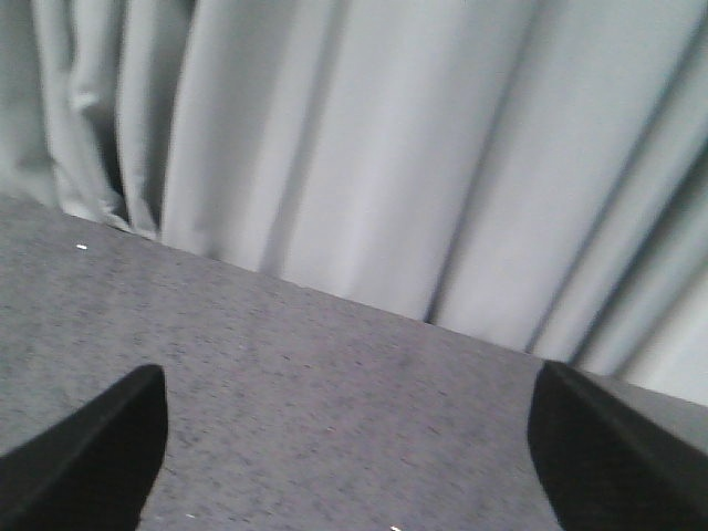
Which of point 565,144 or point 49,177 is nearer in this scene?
point 565,144

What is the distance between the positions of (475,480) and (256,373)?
0.620 ft

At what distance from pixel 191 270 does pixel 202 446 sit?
0.690 ft

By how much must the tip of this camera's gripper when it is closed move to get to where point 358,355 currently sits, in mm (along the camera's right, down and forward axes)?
(0, 61, 377)

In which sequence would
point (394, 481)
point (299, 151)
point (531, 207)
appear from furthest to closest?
point (299, 151) > point (531, 207) > point (394, 481)

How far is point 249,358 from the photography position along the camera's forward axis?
0.46m

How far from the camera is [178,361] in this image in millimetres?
435

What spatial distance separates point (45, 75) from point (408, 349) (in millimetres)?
412

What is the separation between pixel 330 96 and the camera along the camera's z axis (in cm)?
50.9

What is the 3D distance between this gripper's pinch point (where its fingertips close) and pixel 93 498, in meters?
0.05

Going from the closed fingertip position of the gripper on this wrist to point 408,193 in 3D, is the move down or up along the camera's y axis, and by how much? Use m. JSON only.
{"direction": "up", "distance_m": 0.087}

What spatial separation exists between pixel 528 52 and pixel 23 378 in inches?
18.07

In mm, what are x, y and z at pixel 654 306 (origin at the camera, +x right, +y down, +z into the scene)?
(285, 51, 525)

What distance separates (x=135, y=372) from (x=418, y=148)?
1.302 feet

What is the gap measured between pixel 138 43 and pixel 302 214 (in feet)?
0.69

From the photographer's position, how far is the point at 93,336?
1.425ft

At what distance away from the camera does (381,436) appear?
421 mm

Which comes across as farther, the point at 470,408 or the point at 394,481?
the point at 470,408

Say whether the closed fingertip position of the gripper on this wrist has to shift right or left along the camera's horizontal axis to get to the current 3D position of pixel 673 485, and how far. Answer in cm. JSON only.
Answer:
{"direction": "right", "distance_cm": 4.1}

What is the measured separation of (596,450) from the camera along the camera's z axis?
0.09 metres

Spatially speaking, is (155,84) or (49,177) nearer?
(155,84)

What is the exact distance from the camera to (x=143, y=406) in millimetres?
100

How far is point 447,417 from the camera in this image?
45.5cm

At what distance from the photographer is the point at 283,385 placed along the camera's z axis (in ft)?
1.45

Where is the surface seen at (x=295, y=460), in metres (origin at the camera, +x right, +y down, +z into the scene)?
(-0.044, 0.146, 0.383)

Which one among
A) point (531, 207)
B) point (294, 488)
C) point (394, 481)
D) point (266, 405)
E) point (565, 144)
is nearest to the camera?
point (294, 488)

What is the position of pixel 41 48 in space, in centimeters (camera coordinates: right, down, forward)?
(-27.5, -17.8, 47.5)
